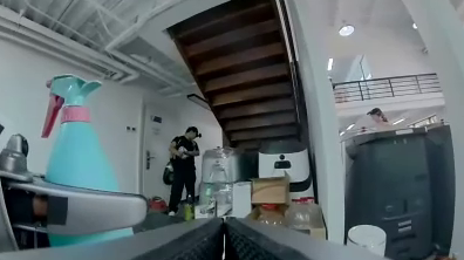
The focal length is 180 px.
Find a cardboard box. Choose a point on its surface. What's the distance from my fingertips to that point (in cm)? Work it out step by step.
Where the fingertips would meet: pixel (219, 216), depth ≈ 10.7 cm
Cardboard box: pixel (270, 191), depth ≈ 147.1 cm
Ahead = object depth − fingertip depth = 147.1 − 10.7 = 136.4 cm
Right of the fingertips ≈ 35.1 cm
Down from the fingertips ≈ 45.1 cm
Distance = √(ahead² + right² + down²) = √(136.4² + 35.1² + 45.1²) = 147.9 cm
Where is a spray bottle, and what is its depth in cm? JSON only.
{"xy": [77, 164], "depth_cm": 13.3}
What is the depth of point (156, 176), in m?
3.08
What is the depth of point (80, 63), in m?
1.94
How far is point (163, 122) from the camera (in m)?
3.36
